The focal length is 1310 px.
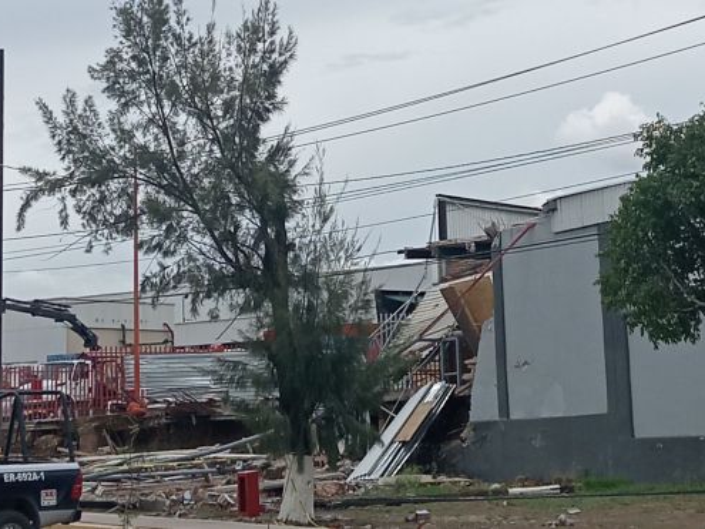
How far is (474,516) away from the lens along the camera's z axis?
23.4m

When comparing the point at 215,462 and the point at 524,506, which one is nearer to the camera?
the point at 524,506

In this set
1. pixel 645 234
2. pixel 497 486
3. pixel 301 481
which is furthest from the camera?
pixel 497 486

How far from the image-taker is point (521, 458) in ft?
105

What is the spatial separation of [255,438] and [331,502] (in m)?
2.64

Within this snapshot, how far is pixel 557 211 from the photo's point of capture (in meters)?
31.0

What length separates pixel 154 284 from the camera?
78.5 feet

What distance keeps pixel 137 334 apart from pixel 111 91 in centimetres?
1567

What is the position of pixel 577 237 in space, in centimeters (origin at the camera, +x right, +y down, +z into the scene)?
(522, -63, 3049)

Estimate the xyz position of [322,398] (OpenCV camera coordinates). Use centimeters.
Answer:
(-53, 239, 2329)

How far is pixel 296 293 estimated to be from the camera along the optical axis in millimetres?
23090

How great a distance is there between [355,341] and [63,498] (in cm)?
677

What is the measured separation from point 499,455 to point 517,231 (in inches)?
218

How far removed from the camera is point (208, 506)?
26.1 metres

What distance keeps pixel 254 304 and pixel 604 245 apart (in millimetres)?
9053

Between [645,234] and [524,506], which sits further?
[524,506]

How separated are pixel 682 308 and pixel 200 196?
9008 mm

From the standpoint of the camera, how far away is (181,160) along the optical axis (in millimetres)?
24180

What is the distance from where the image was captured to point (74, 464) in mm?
18699

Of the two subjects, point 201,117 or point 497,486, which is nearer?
point 201,117

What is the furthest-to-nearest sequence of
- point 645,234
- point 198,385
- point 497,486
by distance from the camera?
point 198,385 > point 497,486 > point 645,234

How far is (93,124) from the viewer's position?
963 inches

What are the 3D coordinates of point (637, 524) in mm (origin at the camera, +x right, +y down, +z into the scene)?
(4720, 4298, 21795)
